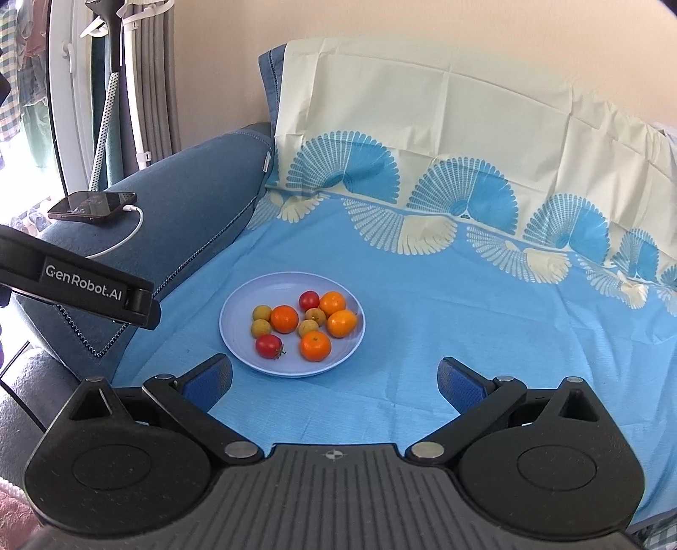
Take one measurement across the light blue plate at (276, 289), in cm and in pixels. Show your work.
Physical size ≈ 19.1 cm
Opposite edges: (219, 324), (364, 324)
Size in the image = 364 - 219 = 145 px
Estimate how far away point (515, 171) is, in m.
0.613
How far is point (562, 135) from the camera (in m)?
0.541
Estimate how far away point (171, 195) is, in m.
0.438
